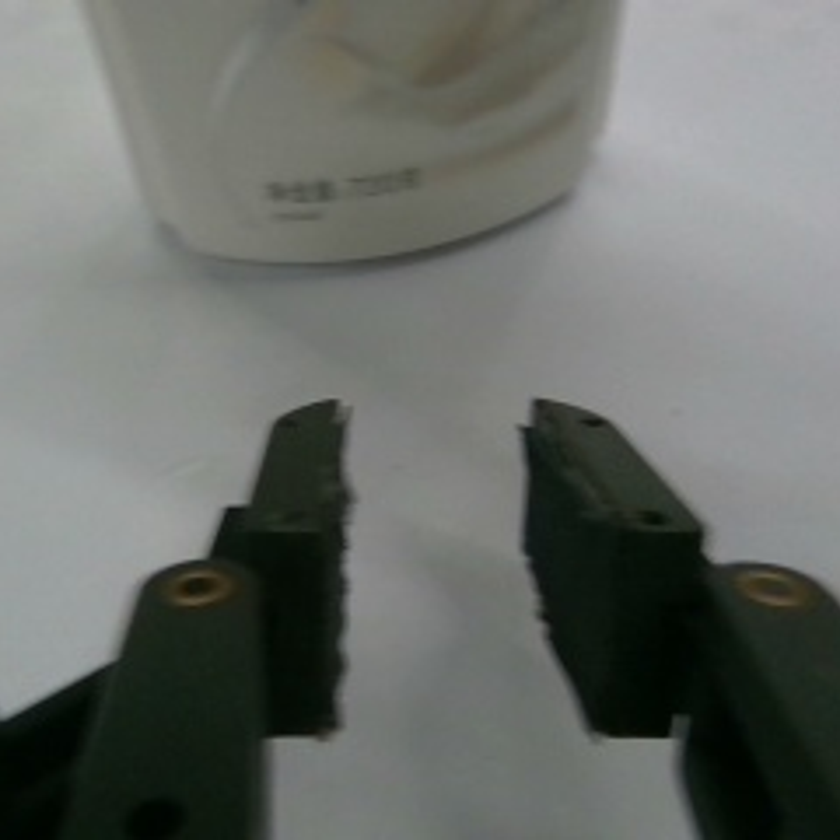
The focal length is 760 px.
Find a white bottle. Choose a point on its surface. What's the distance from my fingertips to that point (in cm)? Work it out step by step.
Where the fingertips would meet: at (429, 463), depth ≈ 11.2 cm
White bottle: at (351, 131), depth ≈ 13.6 cm
Forward = object depth − fingertip depth = 13.6 − 11.2 = 2.4 cm
Right of the fingertips ≈ -1.2 cm
Down from the fingertips ≈ -5.8 cm
Straight-line distance = √(forward² + right² + down²) = √(2.4² + (-1.2)² + (-5.8)²) = 6.4 cm
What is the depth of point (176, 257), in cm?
16.9
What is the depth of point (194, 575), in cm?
7.1
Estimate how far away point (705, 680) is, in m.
0.07
